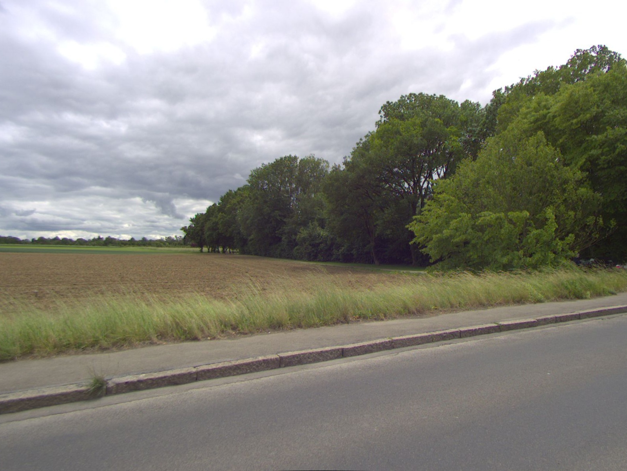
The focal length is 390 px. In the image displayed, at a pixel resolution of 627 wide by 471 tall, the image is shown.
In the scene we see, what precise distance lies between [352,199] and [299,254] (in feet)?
76.0

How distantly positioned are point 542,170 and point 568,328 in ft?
63.7

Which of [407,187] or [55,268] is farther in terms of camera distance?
[407,187]

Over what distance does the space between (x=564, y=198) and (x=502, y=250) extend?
768 centimetres

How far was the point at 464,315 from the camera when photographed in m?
8.09

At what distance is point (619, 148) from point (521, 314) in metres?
18.4

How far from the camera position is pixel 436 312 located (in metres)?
8.68

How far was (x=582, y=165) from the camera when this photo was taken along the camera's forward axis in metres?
22.3

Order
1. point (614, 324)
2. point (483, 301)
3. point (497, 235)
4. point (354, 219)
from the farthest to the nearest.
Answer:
1. point (354, 219)
2. point (497, 235)
3. point (483, 301)
4. point (614, 324)

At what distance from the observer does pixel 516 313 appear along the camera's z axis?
8246 mm

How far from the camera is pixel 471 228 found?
764 inches

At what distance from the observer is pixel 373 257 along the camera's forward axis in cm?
5405

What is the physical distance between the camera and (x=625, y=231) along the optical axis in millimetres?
23957

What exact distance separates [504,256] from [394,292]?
10.4 metres

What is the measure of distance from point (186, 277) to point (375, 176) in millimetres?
28380

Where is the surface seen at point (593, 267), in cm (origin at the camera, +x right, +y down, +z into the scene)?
(1057, 117, 1426)

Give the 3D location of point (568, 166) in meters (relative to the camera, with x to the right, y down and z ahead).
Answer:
(14.20, -3.69, 21.08)

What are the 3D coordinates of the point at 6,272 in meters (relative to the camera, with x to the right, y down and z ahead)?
(-26.00, 3.00, 33.41)

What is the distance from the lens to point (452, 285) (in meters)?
10.3

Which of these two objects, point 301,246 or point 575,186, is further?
point 301,246

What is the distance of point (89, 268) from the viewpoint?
40.2 meters

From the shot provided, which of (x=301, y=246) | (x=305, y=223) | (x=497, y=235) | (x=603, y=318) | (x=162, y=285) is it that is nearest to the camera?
(x=603, y=318)

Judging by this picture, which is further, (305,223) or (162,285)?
(305,223)
